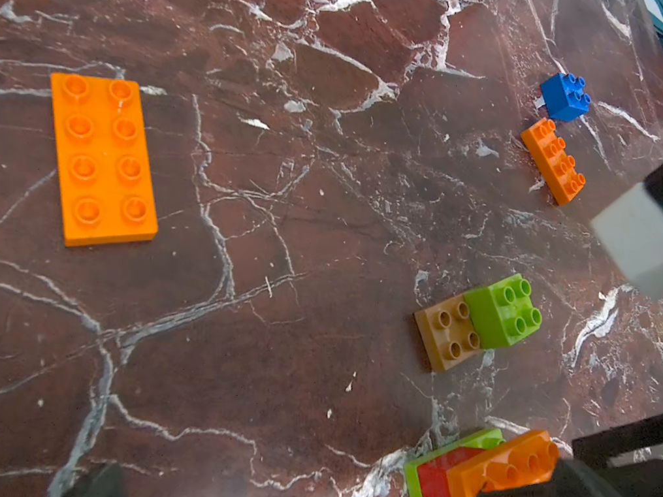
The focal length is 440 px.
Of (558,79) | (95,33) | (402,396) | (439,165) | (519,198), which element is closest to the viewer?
(95,33)

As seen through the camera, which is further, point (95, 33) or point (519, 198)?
point (519, 198)

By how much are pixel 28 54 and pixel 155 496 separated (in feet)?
0.552

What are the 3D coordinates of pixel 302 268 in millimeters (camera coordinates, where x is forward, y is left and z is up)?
(216, 14, -9)

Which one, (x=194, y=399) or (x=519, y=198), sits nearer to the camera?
(x=194, y=399)

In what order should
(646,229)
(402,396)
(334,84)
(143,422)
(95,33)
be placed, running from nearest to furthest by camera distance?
1. (646,229)
2. (143,422)
3. (95,33)
4. (402,396)
5. (334,84)

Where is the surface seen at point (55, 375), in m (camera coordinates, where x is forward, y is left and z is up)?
(0.154, 0.096, -0.041)

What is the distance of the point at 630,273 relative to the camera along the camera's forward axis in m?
0.141

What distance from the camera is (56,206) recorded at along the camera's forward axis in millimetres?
167

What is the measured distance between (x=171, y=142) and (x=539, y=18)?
15.89 inches

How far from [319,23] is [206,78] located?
90 mm

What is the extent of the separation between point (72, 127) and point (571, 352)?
1.067ft

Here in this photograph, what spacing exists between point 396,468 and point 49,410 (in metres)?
0.150

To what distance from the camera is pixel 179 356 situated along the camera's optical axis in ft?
0.581

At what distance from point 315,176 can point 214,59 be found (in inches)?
2.97

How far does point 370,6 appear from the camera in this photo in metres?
0.297

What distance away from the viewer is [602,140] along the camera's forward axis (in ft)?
1.416

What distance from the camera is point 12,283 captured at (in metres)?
0.155

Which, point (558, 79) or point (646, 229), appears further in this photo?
point (558, 79)

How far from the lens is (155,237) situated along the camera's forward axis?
183mm

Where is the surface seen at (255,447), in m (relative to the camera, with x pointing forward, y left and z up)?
(0.183, 0.031, -0.076)

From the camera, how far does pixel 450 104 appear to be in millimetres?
314

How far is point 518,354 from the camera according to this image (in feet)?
0.926
